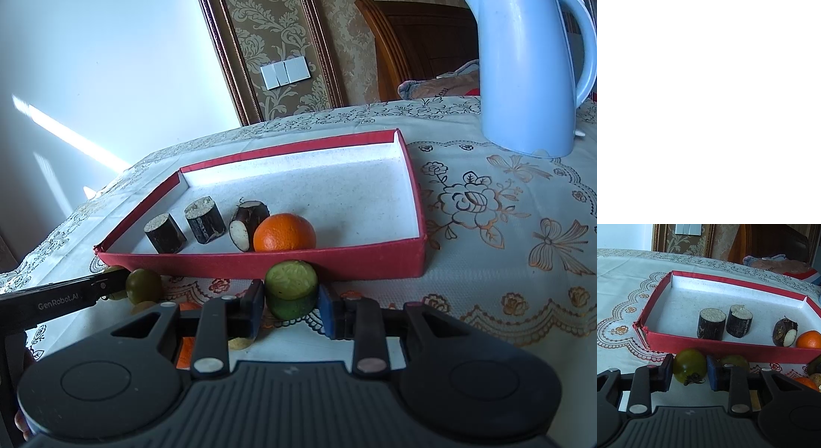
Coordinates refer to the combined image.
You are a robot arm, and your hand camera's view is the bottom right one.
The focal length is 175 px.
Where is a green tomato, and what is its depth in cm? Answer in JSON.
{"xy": [689, 366], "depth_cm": 13.7}
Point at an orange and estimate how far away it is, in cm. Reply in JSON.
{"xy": [809, 339], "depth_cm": 19.0}
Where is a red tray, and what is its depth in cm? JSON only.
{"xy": [738, 346], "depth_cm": 17.5}
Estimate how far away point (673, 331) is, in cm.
23.1
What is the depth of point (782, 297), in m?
0.343
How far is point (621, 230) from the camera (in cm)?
75.0
